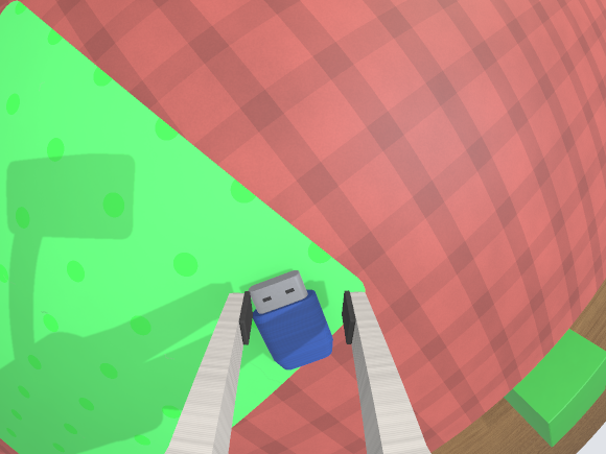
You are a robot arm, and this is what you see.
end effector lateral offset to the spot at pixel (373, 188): Right 3 cm.
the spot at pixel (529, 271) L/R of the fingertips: Right.
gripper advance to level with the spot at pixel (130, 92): 3 cm.
